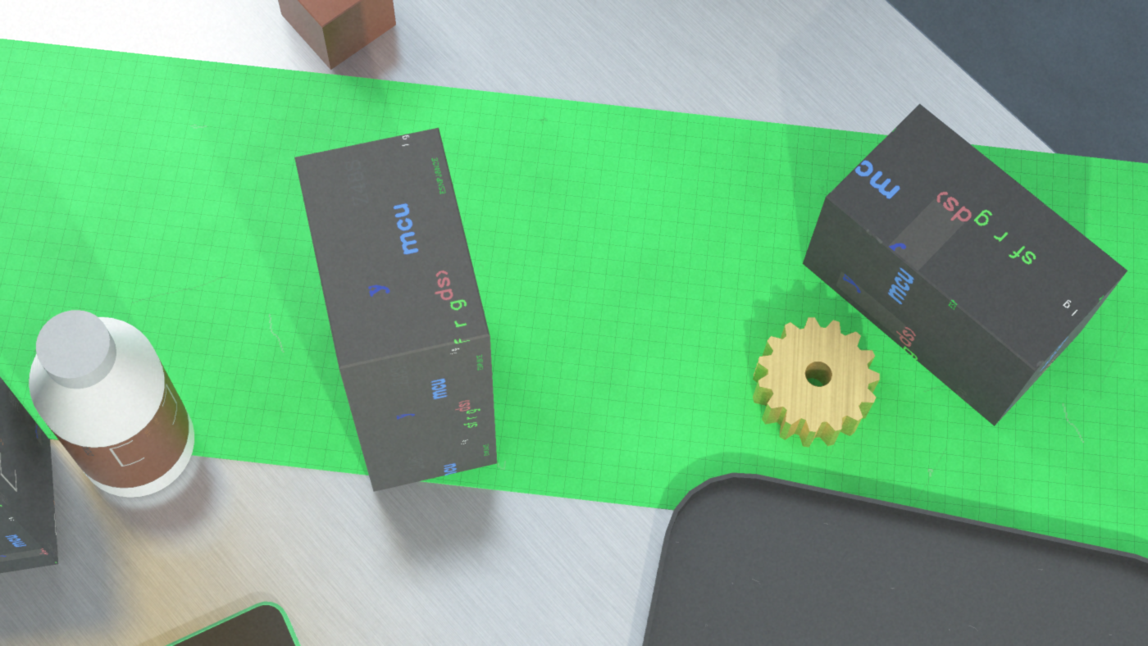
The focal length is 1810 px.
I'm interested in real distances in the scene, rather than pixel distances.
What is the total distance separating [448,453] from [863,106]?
0.958 ft

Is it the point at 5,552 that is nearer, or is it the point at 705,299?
the point at 5,552

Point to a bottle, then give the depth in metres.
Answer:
[111,403], 0.761 metres

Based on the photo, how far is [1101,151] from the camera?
4.285 feet

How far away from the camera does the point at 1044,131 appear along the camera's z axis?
4.422 ft

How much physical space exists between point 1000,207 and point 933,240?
3.6 cm

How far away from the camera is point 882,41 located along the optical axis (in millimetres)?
954

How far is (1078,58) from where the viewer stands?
125.5 centimetres

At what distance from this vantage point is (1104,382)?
0.884m

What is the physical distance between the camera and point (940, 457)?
86.7 cm

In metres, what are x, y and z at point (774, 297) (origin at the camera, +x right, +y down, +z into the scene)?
(0.099, -0.013, 0.897)

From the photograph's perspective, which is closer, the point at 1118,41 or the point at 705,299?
the point at 705,299

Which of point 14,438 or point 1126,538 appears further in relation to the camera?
point 1126,538

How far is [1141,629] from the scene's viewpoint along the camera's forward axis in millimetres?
835

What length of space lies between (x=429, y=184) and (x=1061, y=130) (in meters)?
0.735

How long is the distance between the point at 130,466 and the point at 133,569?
0.191 ft

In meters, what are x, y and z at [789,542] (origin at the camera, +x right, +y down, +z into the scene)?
(0.101, 0.103, 0.847)

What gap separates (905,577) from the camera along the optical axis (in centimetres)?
84.2
